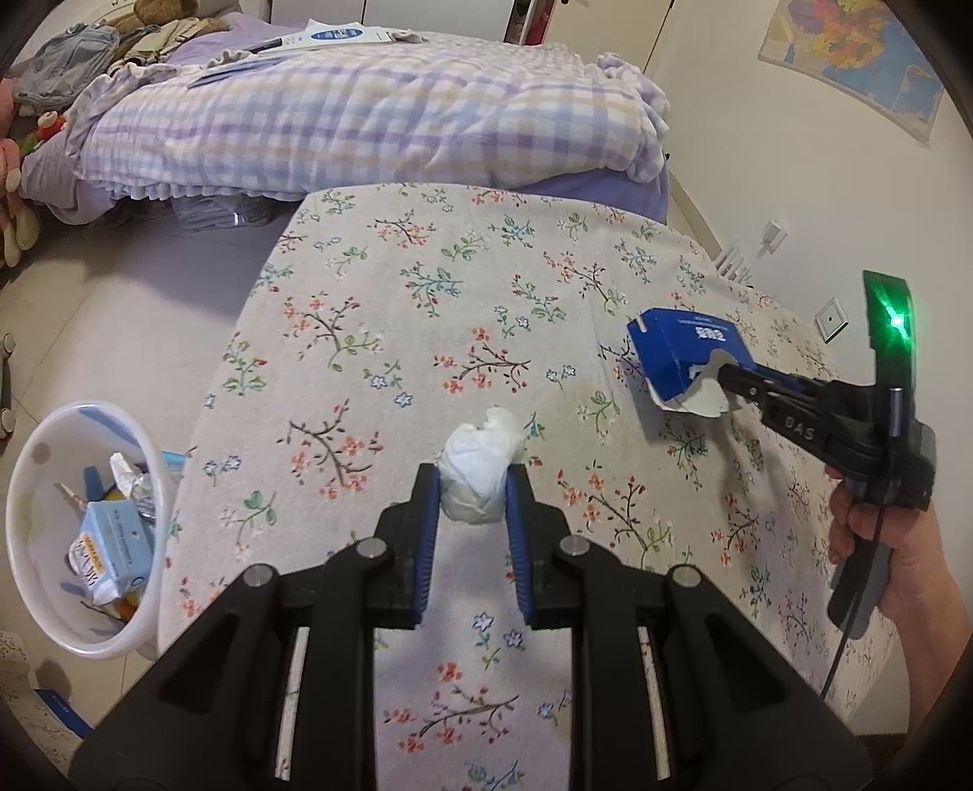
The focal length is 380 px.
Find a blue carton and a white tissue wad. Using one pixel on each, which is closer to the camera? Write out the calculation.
Blue carton: pixel (677, 341), depth ≈ 21.7 cm
White tissue wad: pixel (474, 460), depth ≈ 11.7 cm
Compare the depths: 11.7 < 21.7
Closer: white tissue wad
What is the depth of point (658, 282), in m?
0.32
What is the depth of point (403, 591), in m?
0.07
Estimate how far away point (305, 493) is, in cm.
16.9
